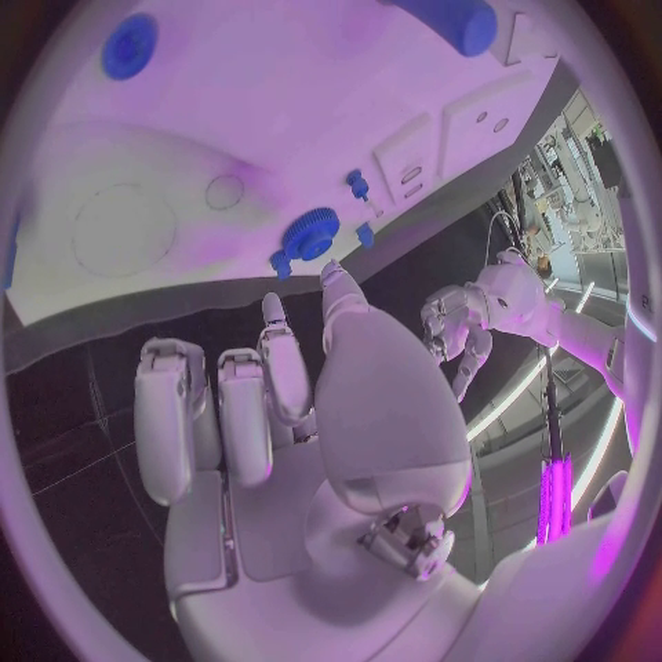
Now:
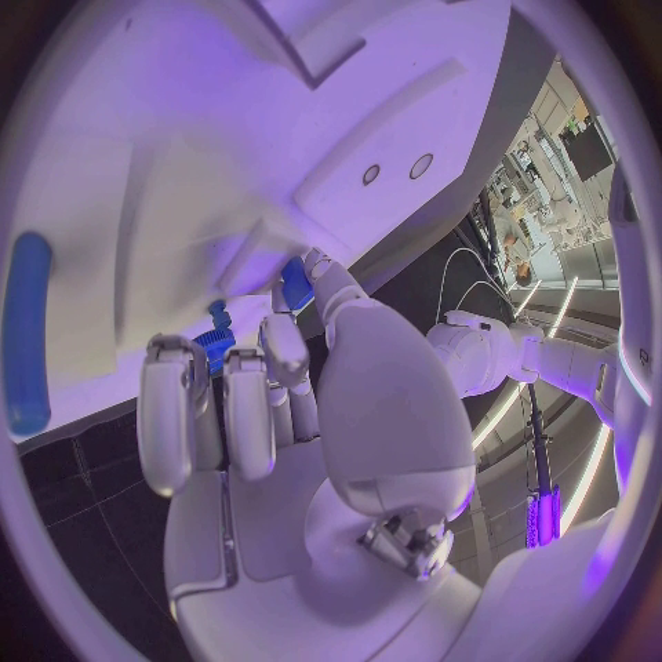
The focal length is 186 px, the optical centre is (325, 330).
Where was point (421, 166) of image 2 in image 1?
[499, 124]
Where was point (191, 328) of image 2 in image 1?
[323, 189]
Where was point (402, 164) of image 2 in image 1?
[493, 118]
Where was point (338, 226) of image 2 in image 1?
[450, 146]
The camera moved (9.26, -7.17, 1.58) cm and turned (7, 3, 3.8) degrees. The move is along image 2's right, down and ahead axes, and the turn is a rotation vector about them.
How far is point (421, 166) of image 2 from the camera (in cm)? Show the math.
Match in image 1: (499, 124)
Lens distortion: too large to triangulate
Depth by eye ≈ 10.8 cm
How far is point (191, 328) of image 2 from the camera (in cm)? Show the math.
Match in image 1: (323, 189)
Lens distortion: too large to triangulate
Depth by eye ≈ 12.5 cm
